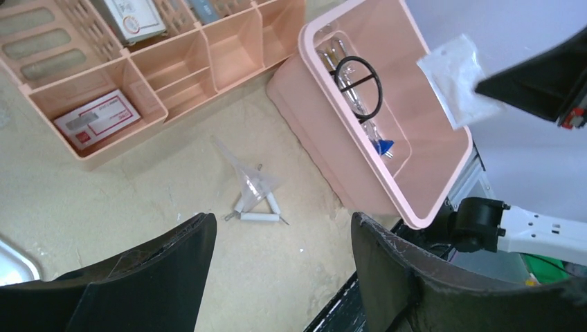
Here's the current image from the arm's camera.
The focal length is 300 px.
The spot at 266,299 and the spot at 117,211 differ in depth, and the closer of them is the spot at 117,211.
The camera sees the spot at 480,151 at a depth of seventy-five centimetres.
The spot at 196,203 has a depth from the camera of thirty-seven centimetres.
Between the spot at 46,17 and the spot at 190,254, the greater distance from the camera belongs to the spot at 46,17.
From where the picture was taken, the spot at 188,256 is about eleven centimetres away.
